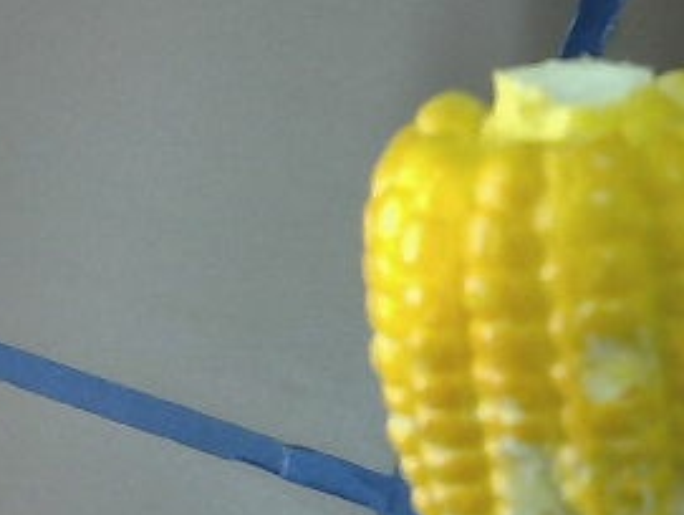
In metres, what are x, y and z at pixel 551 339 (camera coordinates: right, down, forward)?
(0.020, 0.008, 0.112)

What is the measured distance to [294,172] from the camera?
0.943 ft

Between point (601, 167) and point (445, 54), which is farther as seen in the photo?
point (445, 54)

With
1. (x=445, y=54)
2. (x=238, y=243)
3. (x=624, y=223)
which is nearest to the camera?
(x=624, y=223)

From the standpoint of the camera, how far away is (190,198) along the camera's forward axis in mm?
293

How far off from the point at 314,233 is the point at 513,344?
0.587ft

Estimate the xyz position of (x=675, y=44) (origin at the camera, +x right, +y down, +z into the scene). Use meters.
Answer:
(0.077, -0.050, 0.264)

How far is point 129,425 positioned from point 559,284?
218 mm

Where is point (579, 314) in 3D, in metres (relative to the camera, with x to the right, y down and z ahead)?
(0.023, 0.005, 0.110)

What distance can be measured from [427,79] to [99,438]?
0.12 m

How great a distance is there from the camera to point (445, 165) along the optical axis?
0.389 ft

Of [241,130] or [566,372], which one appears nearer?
[566,372]

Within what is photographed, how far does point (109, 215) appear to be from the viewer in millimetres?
298

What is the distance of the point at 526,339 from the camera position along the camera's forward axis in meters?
0.11

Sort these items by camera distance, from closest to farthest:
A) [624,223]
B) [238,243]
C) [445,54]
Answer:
[624,223] < [445,54] < [238,243]

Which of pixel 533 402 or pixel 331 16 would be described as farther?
pixel 331 16

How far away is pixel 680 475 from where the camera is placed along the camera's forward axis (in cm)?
11.4

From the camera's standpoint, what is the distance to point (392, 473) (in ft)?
1.00

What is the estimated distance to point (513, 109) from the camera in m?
0.12

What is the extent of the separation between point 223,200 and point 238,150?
13 millimetres

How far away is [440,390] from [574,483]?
0.054 ft

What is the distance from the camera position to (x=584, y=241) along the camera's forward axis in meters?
0.11

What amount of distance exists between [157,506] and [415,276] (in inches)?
8.46
